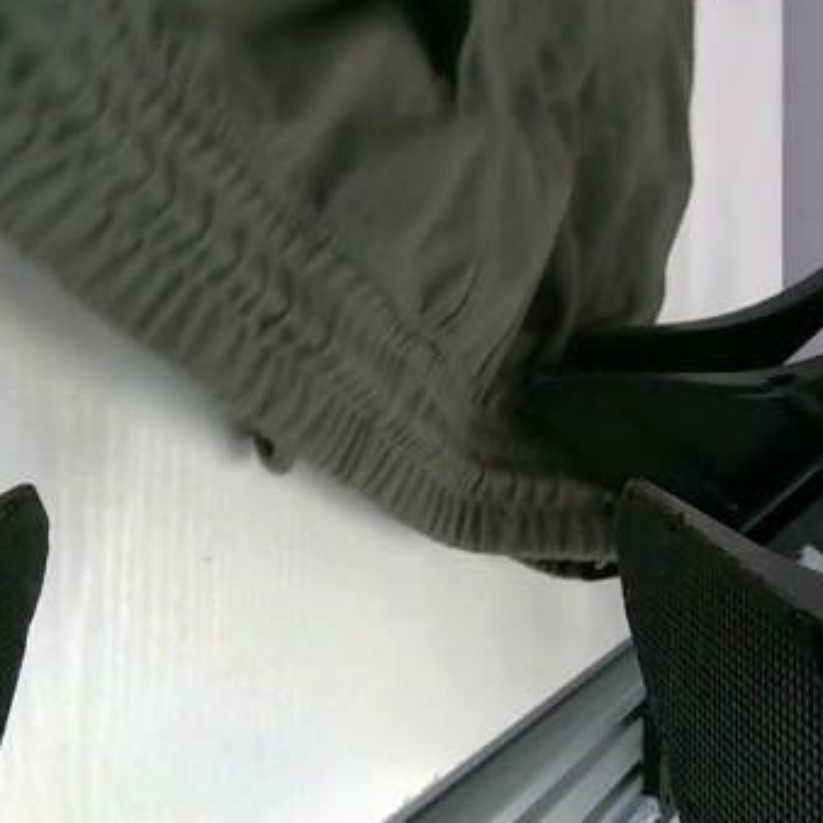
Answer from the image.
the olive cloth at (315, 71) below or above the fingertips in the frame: above
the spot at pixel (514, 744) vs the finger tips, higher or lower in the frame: lower
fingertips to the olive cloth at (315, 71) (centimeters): 12.4
